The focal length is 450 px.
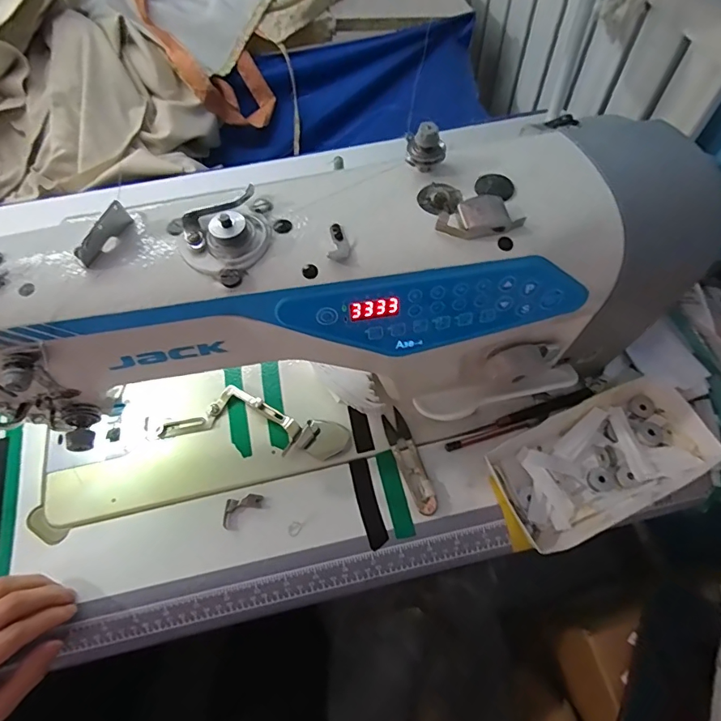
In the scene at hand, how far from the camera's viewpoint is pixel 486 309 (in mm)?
287

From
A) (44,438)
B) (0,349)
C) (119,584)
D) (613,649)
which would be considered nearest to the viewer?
(0,349)

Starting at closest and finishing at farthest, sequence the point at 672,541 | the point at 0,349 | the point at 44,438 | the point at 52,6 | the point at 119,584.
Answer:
the point at 0,349 → the point at 119,584 → the point at 44,438 → the point at 52,6 → the point at 672,541

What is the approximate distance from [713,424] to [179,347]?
0.46 metres

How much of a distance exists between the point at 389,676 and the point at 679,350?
34.53 inches

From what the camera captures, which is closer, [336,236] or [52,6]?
[336,236]

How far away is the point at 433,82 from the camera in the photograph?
772 mm

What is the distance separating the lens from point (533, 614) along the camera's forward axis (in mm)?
903

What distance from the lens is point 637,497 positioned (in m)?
0.39

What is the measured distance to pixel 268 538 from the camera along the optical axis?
15.70 inches

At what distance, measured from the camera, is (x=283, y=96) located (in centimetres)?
75.9

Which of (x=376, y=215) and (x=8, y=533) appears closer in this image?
(x=376, y=215)

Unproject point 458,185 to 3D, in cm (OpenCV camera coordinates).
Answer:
(6.1, -10.9, 28.3)

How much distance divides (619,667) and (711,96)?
0.64 meters

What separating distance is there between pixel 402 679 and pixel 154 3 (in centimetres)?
128.7

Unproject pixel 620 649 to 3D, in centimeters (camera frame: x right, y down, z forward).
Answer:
(28.8, 31.9, 50.2)

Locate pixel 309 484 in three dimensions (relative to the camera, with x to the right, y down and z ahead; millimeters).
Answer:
(-47, 115, 419)

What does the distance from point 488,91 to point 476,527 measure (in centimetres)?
96.6

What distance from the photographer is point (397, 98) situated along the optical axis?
2.565 ft

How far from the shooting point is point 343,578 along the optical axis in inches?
15.51

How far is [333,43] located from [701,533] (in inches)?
40.29

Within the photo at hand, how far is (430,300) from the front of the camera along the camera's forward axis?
27.6cm

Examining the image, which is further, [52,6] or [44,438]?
[52,6]
